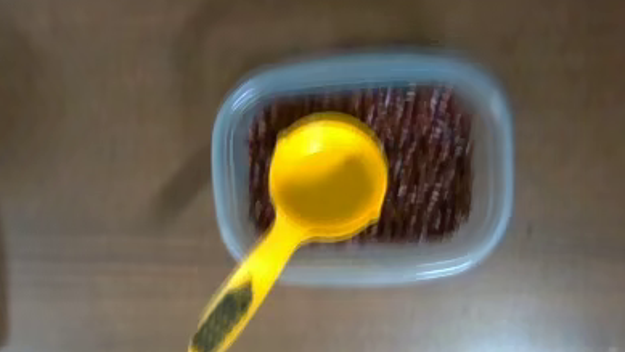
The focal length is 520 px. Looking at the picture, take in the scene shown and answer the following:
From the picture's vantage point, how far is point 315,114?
308 mm

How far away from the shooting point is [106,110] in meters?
0.35

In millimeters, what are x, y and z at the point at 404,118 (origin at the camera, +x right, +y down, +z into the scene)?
(53, -33, 308)

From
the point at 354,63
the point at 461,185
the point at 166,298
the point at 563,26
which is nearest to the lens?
the point at 354,63

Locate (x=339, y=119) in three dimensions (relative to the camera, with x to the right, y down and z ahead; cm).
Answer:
(1.6, -3.3, 30.8)

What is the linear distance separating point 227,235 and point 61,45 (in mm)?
185

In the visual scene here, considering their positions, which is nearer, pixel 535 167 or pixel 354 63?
pixel 354 63

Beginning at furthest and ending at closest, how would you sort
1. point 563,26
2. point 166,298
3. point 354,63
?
point 166,298 > point 563,26 > point 354,63

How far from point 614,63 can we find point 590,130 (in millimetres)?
45

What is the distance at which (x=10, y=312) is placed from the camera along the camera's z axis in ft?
1.22

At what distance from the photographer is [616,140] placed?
348 mm

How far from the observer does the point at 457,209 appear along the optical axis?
0.31 meters

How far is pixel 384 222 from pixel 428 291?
0.262ft

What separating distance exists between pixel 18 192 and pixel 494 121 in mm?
318

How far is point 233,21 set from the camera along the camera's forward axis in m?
0.35

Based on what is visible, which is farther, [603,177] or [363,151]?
[603,177]

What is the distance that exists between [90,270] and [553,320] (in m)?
0.33

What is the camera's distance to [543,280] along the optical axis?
1.173 ft

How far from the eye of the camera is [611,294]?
357mm

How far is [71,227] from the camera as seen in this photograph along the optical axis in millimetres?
363

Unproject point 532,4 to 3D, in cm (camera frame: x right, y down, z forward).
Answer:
(14.0, -11.0, 34.1)

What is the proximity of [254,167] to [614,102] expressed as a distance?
23.7cm

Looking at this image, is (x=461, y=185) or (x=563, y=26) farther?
(x=563, y=26)
